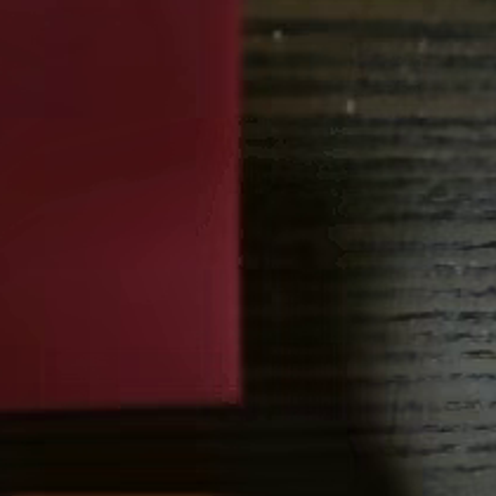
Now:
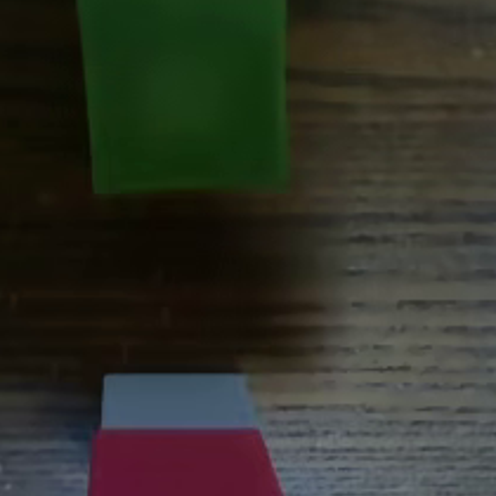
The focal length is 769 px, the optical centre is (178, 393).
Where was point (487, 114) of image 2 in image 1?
out of view
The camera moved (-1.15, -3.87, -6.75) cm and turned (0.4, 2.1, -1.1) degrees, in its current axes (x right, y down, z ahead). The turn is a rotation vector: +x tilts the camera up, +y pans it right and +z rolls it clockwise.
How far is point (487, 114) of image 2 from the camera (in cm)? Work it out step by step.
Same point in image 1: out of view, so can't triangulate
Depth by eye ≈ 12.6 cm
